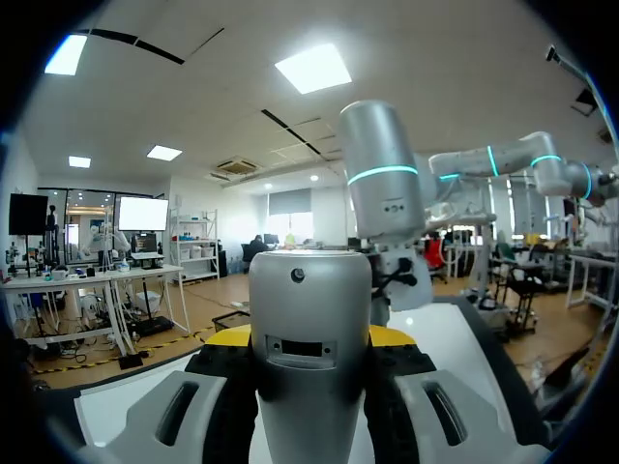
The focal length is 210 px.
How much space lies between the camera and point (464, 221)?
1.55 m

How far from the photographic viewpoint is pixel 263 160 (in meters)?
3.96

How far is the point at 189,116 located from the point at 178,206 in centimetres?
278.6

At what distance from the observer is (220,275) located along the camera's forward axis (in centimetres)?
495.5

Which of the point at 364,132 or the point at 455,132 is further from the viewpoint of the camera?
the point at 455,132

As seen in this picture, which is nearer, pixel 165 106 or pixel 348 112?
pixel 348 112

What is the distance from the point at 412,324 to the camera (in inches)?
19.68

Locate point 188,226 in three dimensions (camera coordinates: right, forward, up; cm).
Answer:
(-308.3, 434.2, 30.0)

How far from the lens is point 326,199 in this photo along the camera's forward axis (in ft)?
17.46

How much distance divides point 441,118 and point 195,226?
554.6cm

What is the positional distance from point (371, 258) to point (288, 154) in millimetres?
3907

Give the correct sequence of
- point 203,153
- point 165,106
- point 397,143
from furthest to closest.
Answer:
point 203,153 → point 165,106 → point 397,143

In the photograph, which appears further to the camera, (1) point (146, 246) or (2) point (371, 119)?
(1) point (146, 246)

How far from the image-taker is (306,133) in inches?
115.94

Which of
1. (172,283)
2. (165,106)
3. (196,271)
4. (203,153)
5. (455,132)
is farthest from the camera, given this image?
(196,271)

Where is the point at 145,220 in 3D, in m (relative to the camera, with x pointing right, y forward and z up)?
(-1.807, 1.644, 0.194)

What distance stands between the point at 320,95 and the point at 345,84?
345 millimetres

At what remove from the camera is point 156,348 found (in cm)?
129.8

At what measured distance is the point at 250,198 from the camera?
5.92 m

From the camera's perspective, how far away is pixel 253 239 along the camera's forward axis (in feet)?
19.41

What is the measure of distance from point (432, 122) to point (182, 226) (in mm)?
5426

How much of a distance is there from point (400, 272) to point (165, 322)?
8.399ft

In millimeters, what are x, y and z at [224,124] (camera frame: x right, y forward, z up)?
(-1271, 2391, 1638)
